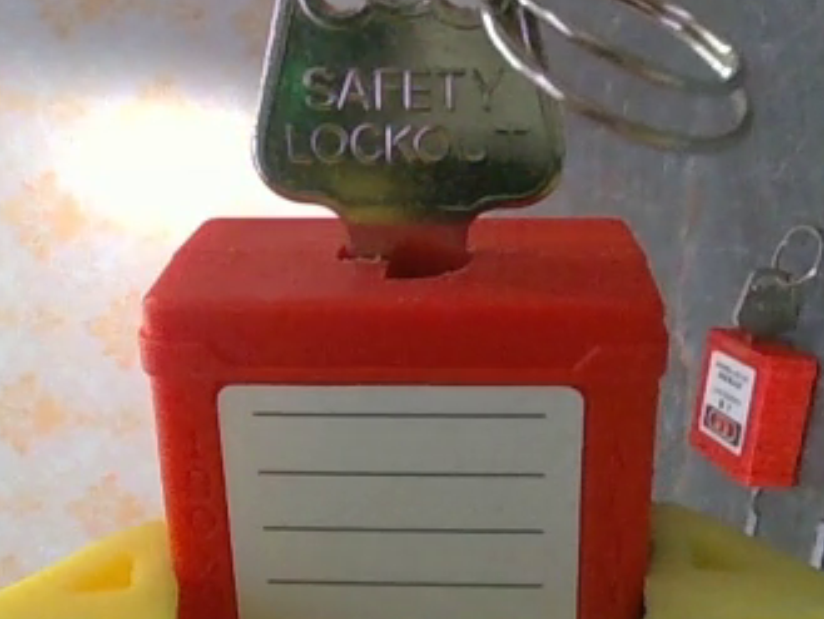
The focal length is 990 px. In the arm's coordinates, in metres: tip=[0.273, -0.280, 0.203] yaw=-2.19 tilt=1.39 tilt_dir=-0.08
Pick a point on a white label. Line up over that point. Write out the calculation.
White label: pixel (406, 517)
Where the gripper would land: right of the picture
Gap right in the picture ≈ 0.023 m, ignoring height (the point only appears left of the landing spot because of the viewpoint)
Gap up in the picture ≈ -0.001 m
Picture right, in the arm's axes = (cos(yaw), sin(yaw)) = (cos(-2.19), sin(-2.19)) = (-0.580, -0.814)
Picture up, in the arm's axes = (-sin(yaw), cos(yaw)) = (0.814, -0.580)
Move = gap right · picture right + gap up · picture up = 0.023 · (-0.580, -0.814) + (-0.001) · (0.814, -0.580) = (-0.014, -0.018) m
New position = tip + move = (0.273, -0.280) + (-0.014, -0.018) = (0.259, -0.298) m
Distance to move = √((-0.014)² + (-0.018)²) = 0.023 m
Already lined up (within 0.02 m)? 0.023 ≥ 0.02, so no
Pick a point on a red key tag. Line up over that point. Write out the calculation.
Red key tag: pixel (757, 379)
Where the gripper would land: right of the picture
Gap right in the picture ≈ -0.163 m
Gap up in the picture ≈ 0.103 m
Picture right, in the arm's axes = (cos(yaw), sin(yaw)) = (cos(-2.19), sin(-2.19)) = (-0.580, -0.814)
Picture up, in the arm's axes = (-sin(yaw), cos(yaw)) = (0.814, -0.580)
Move = gap right · picture right + gap up · picture up = -0.163 · (-0.580, -0.814) + 0.103 · (0.814, -0.580) = (0.178, 0.073) m
New position = tip + move = (0.273, -0.280) + (0.178, 0.073) = (0.451, -0.207) m
Distance to move = √(0.178² + 0.073²) = 0.192 m
Already lined up (within 0.02 m)? 0.192 ≥ 0.02, so no
